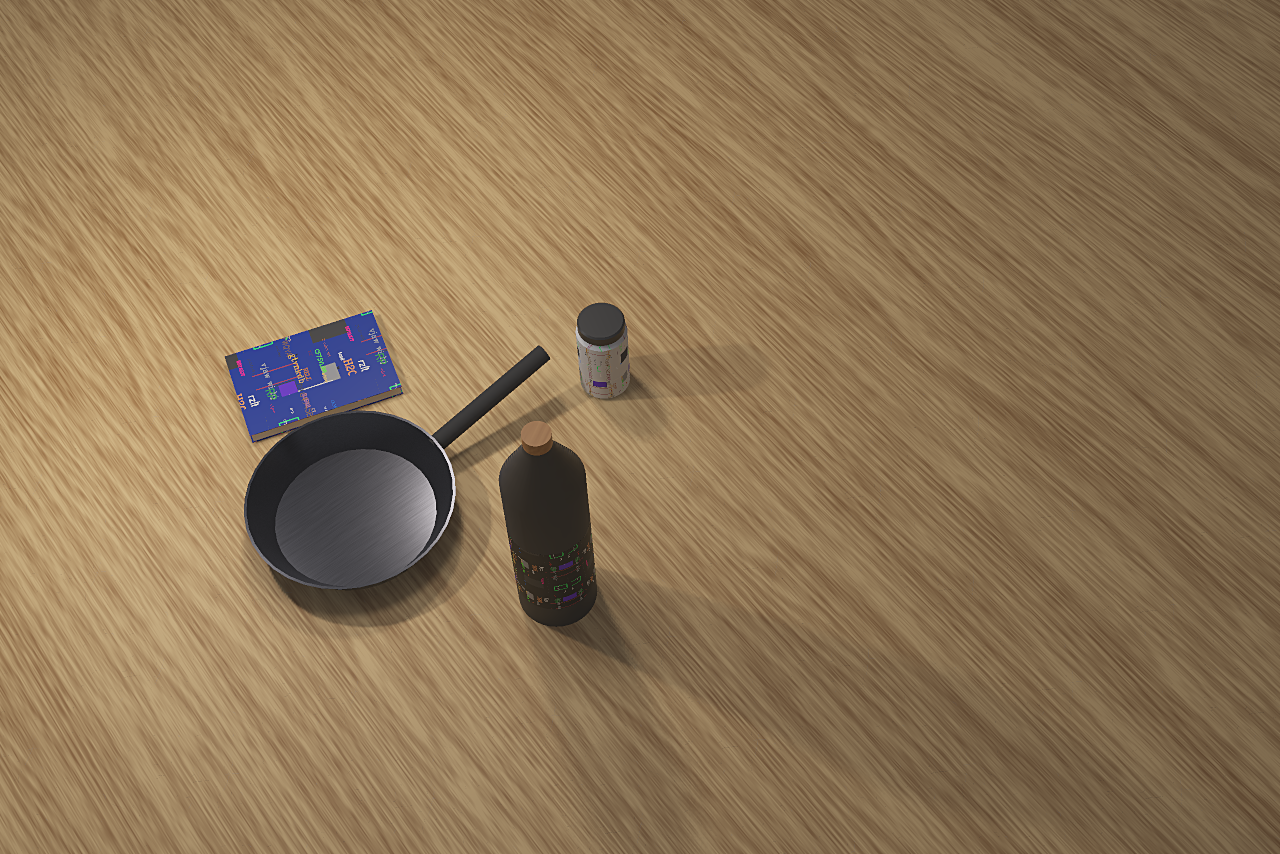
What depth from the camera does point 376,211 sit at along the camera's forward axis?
2.236 metres

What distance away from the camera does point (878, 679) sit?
182.9cm

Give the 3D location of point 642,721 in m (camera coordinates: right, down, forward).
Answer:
(0.003, 0.313, 1.808)

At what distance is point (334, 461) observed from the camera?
78.96 inches

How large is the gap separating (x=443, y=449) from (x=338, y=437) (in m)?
0.130

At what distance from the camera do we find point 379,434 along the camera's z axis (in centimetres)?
200.4

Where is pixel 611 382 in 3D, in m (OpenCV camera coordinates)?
(-0.034, -0.053, 2.020)

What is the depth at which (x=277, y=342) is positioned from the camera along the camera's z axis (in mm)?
2096

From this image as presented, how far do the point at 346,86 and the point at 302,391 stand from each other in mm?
537

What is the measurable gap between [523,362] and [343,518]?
0.276m

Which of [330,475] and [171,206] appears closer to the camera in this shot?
[330,475]

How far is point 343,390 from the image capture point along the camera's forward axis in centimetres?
205.1

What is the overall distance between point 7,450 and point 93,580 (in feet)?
0.743

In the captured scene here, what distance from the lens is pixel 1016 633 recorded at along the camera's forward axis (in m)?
1.856

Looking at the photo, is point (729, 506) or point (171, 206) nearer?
point (729, 506)

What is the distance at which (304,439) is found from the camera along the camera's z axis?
1.990 m

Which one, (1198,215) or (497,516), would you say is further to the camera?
(1198,215)
